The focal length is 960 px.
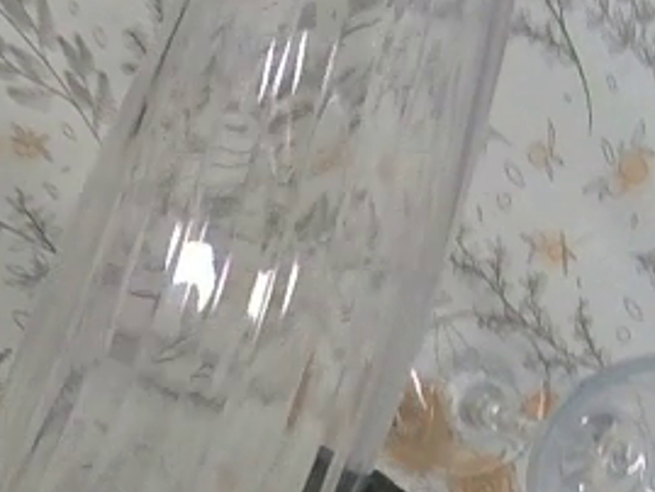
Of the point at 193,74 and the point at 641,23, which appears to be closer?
the point at 193,74

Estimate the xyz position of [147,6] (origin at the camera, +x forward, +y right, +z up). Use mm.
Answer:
(366, -68, 90)

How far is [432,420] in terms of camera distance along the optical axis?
15.93 inches

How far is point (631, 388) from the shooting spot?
43.0 cm

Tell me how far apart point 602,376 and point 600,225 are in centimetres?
6.4

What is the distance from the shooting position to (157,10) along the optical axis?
0.368 meters

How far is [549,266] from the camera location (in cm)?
41.7

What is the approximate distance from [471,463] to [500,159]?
0.126 metres

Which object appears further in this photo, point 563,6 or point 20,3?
point 563,6

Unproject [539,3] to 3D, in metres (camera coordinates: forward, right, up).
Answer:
(0.411, 0.081, 0.094)

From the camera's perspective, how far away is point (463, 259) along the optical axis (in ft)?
1.333

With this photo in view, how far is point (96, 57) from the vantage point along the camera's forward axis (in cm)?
36.1

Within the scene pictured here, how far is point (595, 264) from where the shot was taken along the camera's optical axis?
423 millimetres

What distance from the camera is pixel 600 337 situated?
1.395 ft

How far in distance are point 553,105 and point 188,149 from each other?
313 millimetres

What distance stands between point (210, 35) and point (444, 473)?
0.316m

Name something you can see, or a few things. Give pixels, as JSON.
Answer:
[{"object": "wine glass", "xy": [259, 252]}]

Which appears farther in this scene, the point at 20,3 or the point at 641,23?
the point at 641,23
